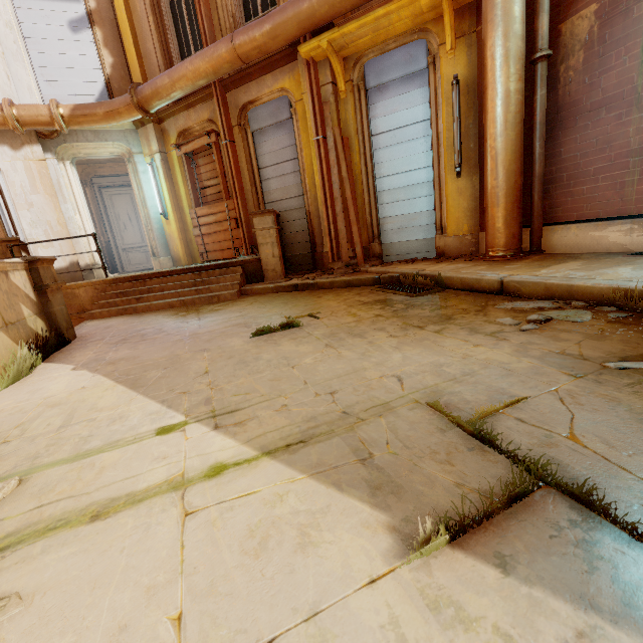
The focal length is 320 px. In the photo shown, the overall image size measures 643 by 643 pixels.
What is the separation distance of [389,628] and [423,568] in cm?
18

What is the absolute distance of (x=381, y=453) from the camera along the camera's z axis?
1363mm

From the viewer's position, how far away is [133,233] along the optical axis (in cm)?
1177

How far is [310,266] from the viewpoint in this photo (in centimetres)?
827

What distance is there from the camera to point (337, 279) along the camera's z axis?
5.75 meters

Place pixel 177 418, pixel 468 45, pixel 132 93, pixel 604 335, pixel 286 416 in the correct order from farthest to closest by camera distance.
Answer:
pixel 132 93 → pixel 468 45 → pixel 604 335 → pixel 177 418 → pixel 286 416

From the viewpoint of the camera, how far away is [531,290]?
3311 millimetres

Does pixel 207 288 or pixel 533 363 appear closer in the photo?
pixel 533 363

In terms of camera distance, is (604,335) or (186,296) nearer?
(604,335)

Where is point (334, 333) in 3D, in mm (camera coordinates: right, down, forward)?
(123, 113, 3158)

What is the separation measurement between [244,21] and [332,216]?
5179 mm

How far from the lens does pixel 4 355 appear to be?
3160mm

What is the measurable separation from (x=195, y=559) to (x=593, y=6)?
21.6 ft

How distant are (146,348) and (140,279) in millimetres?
4385

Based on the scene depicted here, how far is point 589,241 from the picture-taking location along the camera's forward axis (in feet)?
15.0

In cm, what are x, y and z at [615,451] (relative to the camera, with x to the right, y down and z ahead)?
(109, 48, 119)

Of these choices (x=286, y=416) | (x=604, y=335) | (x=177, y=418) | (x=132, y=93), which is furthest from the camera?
(x=132, y=93)

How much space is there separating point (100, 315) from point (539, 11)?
334 inches

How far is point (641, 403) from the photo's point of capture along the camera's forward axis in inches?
56.9

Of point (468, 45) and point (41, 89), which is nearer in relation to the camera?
point (468, 45)

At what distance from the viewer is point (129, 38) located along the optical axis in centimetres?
841

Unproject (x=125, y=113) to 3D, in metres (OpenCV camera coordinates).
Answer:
(-4.84, -5.14, 7.92)

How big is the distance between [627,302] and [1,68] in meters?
12.9
